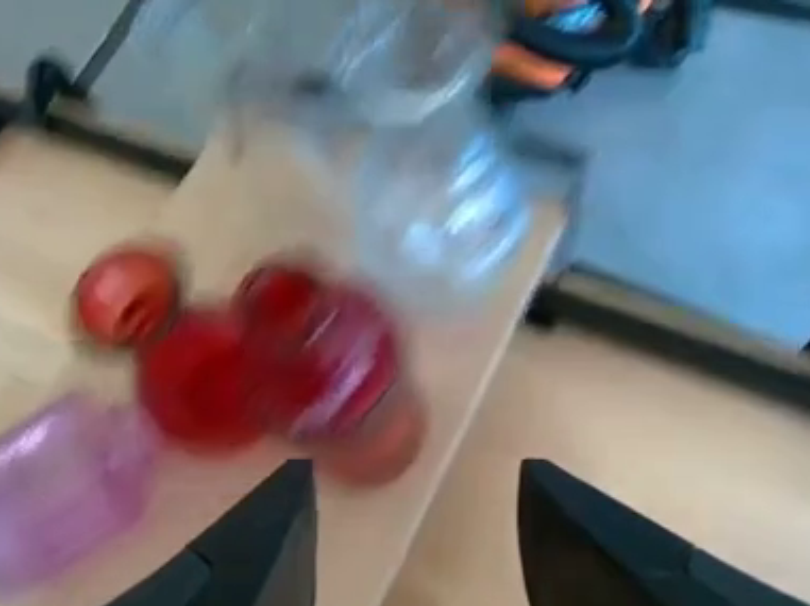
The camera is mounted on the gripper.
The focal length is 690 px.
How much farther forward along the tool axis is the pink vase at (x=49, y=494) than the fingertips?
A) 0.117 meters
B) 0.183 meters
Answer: B
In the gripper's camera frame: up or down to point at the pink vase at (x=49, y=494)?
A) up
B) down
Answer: B
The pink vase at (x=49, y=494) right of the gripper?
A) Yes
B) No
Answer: B
